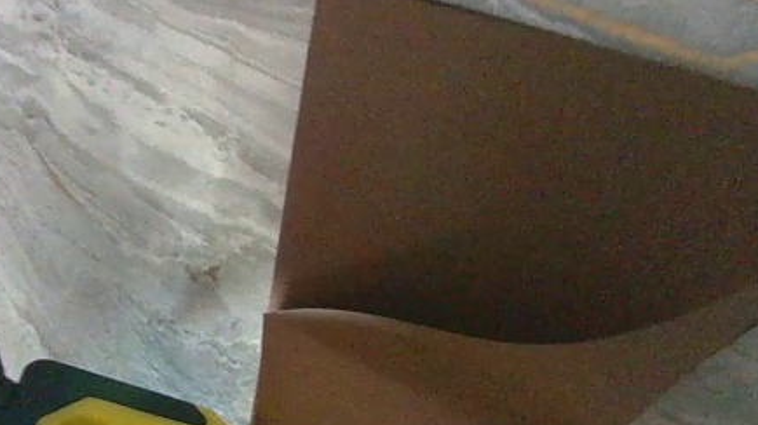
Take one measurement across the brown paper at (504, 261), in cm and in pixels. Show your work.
Real span ≈ 7.5 cm
Opposite edges: (285, 206), (751, 324)
Apparent span = √((751 − 285)² + (324 − 206)²) = 481 px
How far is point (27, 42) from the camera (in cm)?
18.4
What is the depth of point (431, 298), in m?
0.11
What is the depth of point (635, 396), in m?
0.09
